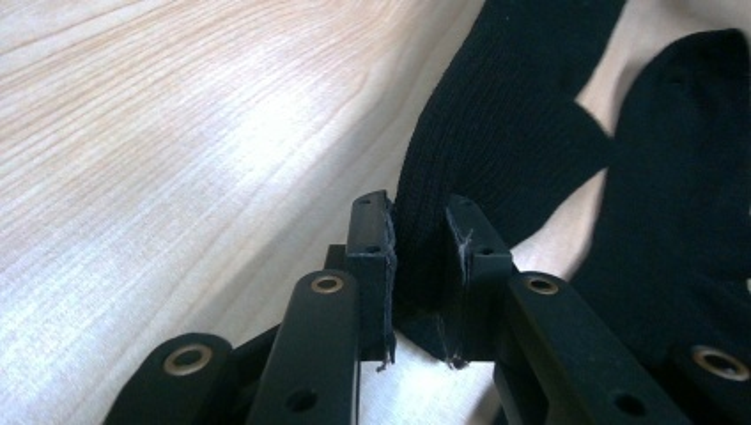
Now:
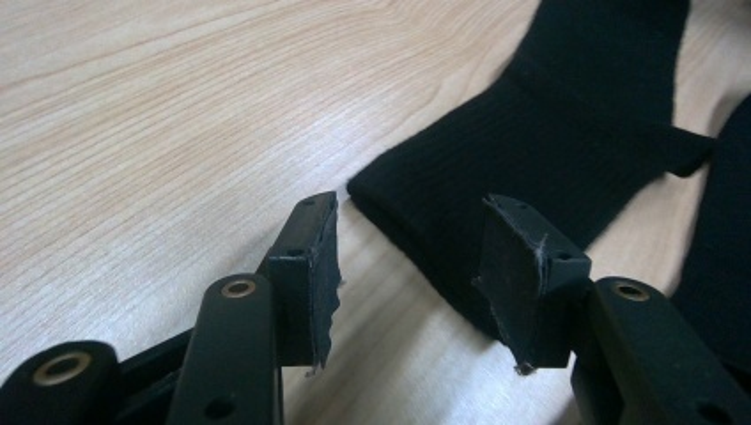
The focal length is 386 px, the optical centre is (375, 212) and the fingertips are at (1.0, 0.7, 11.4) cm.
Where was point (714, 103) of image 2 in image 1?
[618, 73]
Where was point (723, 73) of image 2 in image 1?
[625, 43]
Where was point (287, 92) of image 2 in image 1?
[210, 92]
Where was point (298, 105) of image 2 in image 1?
[223, 106]
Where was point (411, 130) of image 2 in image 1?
[344, 123]
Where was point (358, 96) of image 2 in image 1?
[286, 91]
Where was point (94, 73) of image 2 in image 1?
out of view
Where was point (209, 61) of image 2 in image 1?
[116, 60]
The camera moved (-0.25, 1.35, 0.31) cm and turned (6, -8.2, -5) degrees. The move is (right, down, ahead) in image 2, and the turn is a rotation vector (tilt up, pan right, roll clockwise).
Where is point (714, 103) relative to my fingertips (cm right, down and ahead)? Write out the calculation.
Same point in image 1: (618, 73)
Lens distortion: small
Corrected for the turn = (618, 73) rotated by (-6, 8.2, 5) degrees = (705, 130)
Parallax in y = 130 − 103 = 27 px
Pixels from centre = 130 − 212 = -82 px
Depth = (focal length × move down − pixels from centre × move ahead) / parallax = (386 × 1.35 − (-82) × 0.31) / 27 = (521.1 − (-25.42)) / 27 = 546.52 / 27 = 20.2 cm
Right of the camera ≈ 17.9 cm
Down from the camera ≈ -5.8 cm
Offset = (right, down, depth) − fingertips = (17.9, -5.8, 20.2) − (1.0, 0.7, 11.4) = (16.9, -6.5, 8.8) cm
If I closed now, would that point be between the fingertips? no
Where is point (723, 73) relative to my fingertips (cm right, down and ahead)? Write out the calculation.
Same point in image 1: (625, 43)
Lens distortion: small
Corrected for the turn = (625, 43) rotated by (-6, 8.2, 5) degrees = (714, 99)
Parallax in y = 99 − 73 = 26 px
Pixels from centre = 99 − 212 = -113 px
Depth = (focal length × move down − pixels from centre × move ahead) / parallax = (386 × 1.35 − (-113) × 0.31) / 26 = (521.1 − (-35.03)) / 26 = 556.13 / 26 = 21.4 cm
Right of the camera ≈ 19.5 cm
Down from the camera ≈ -7.8 cm
Offset = (right, down, depth) − fingertips = (19.5, -7.8, 21.4) − (1.0, 0.7, 11.4) = (18.5, -8.5, 10.0) cm
If I closed now, would that point be between the fingertips? no
